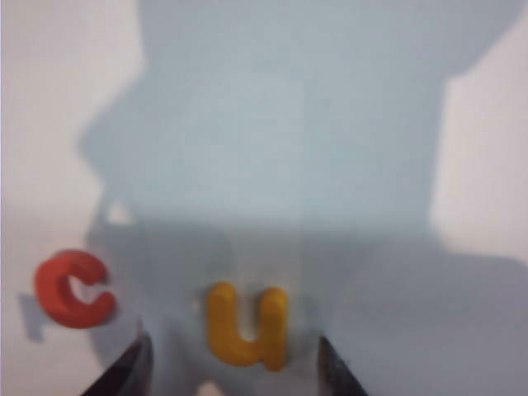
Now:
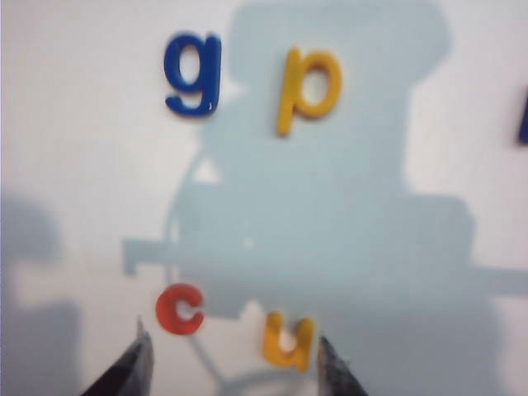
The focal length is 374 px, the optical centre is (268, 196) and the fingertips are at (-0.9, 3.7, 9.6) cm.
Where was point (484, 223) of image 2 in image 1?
out of view
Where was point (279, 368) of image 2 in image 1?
[239, 366]
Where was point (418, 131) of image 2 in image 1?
out of view
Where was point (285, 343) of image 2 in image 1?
[244, 329]
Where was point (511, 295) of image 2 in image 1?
out of view
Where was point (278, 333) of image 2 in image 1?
[231, 315]
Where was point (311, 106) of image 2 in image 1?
out of view
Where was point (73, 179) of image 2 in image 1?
out of view
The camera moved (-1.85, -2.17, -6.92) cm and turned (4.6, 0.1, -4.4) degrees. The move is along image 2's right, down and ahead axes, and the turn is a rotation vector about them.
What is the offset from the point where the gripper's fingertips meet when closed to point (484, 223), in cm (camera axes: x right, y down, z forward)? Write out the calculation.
Same point in image 1: out of view, so can't triangulate
Depth by eye ~ 15.0 cm
Right of the camera = (x - centre x) * depth / focal length = (484 - 268) * 15.0 / 374 = 8.7 cm
Down from the camera = (y - centre y) * depth / focal length = (223 - 196) * 15.0 / 374 = 1.1 cm
Offset = (right, down, depth) - fingertips = (8.7, 1.1, 15.0) - (-0.9, 3.7, 9.6) = (9.6, -2.6, 5.4) cm
If I closed now, would that point be between the fingertips? no
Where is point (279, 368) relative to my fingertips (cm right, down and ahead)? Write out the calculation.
Same point in image 1: (239, 366)
Lens distortion: small
Without the rotation = (239, 366) rotated by (-4.6, -0.1, 4.4) degrees = (222, 401)
Disparity in x = 222 - 279 = -57 px
Pixels from centre = 222 - 268 = -46 px
Depth = (focal length * move right - pixels from centre * move ahead) / disparity = (374 * (-1.85) - (-46) * (-6.92)) / (-57) = (-691.9 - 318.32) / (-57) = -1010.22 / (-57) = 17.7 cm
Right of the camera = (x - centre x) * depth / focal length = (279 - 268) * 17.7 / 374 = 0.5 cm
Down from the camera = (y - centre y) * depth / focal length = (368 - 196) * 17.7 / 374 = 8.1 cm
Offset = (right, down, depth) - fingertips = (0.5, 8.1, 17.7) - (-0.9, 3.7, 9.6) = (1.4, 4.4, 8.1) cm
If I closed now, would that point be between the fingertips? no
